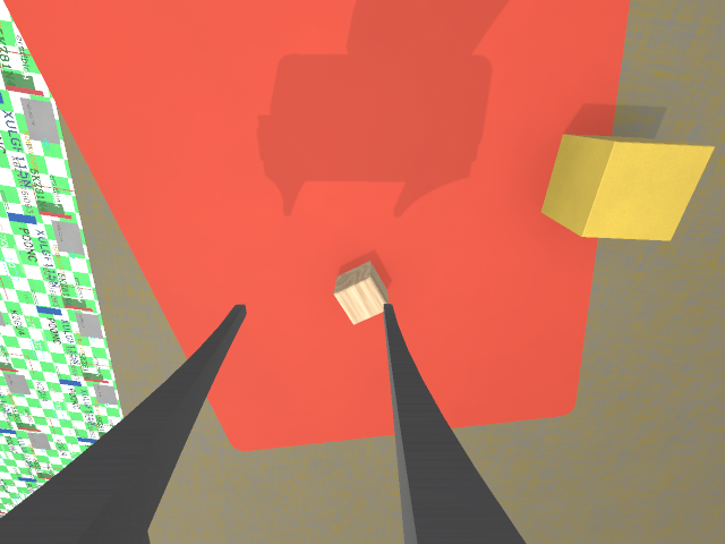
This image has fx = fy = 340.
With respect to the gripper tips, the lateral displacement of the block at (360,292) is 2 centimeters to the right.
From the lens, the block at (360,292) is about 21 centimeters away.
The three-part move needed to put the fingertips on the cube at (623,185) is 14 centimeters to the right, 5 centimeters up and 3 centimeters forward.
